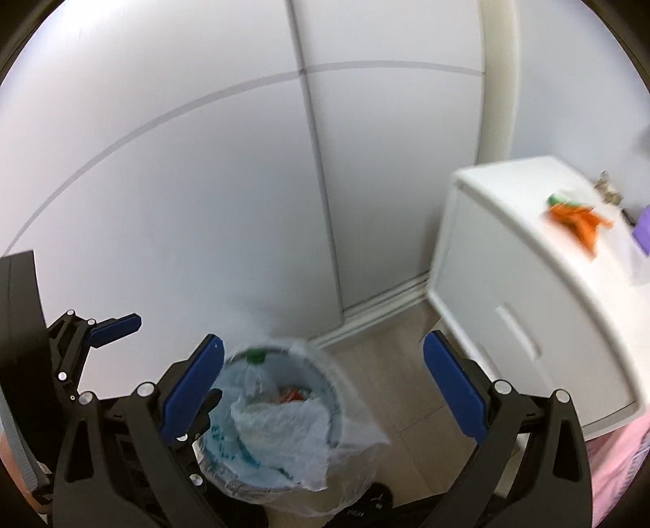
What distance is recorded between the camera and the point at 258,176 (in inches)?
11.81

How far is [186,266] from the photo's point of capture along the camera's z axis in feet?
1.123

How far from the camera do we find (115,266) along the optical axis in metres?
0.281

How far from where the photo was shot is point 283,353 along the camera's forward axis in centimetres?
38.6

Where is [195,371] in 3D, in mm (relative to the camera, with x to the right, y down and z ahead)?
(-47, 37, 77)

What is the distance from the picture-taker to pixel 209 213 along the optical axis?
30.5cm

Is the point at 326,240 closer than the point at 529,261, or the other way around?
the point at 529,261

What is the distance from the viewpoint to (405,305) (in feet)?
2.187

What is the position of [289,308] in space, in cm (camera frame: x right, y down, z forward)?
(-6.8, 7.9, 50.5)

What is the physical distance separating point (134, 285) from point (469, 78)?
0.712 metres

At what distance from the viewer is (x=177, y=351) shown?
1.514 ft

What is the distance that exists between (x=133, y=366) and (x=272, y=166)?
0.542m

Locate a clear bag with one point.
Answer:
[362,443]

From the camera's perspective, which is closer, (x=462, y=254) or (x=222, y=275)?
(x=462, y=254)

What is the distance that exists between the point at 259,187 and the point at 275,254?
0.121 metres

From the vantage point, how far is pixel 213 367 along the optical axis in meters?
0.092

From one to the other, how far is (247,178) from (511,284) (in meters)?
0.356

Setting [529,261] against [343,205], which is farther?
[343,205]
